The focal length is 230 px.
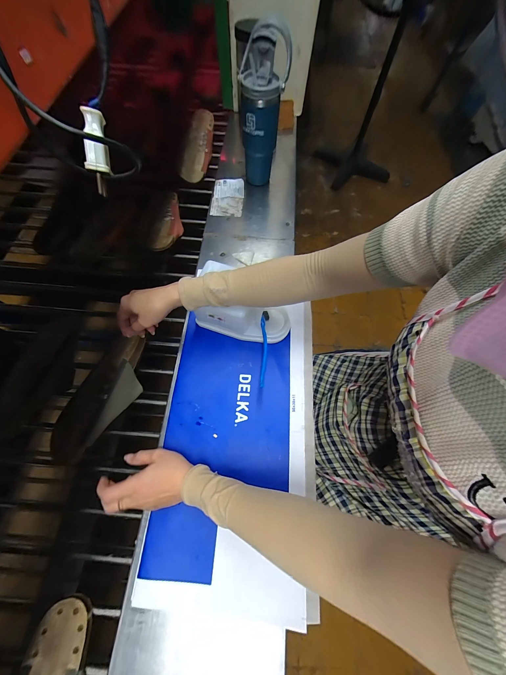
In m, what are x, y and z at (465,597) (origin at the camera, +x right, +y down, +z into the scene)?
(0.137, 0.169, 0.152)

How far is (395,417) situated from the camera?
9.93 inches

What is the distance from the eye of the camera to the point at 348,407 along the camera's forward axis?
0.424m

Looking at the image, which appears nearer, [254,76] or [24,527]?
[254,76]

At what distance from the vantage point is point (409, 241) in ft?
0.831

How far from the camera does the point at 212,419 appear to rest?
1.402 feet

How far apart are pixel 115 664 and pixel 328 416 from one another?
0.461m

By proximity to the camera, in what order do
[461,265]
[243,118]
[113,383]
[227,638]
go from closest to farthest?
[461,265] < [227,638] < [113,383] < [243,118]

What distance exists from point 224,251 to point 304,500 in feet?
1.767

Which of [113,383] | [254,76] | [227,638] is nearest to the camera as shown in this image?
[227,638]

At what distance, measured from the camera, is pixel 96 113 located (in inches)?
7.42

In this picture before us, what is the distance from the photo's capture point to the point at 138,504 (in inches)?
13.64

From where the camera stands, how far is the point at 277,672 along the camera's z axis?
318 mm

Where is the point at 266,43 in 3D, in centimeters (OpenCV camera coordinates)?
(2.7, -59.4, 47.4)

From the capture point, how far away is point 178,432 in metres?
0.422

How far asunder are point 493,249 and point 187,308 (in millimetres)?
362

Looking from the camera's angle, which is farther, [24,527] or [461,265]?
[24,527]

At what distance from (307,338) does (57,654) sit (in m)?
0.609

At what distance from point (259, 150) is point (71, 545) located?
1140 mm

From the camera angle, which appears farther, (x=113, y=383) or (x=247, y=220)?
(x=247, y=220)

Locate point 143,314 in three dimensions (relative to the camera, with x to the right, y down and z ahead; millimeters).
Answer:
(-176, -36, 377)

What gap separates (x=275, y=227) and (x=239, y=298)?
0.355 meters

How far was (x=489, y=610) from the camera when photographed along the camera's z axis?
0.463 feet
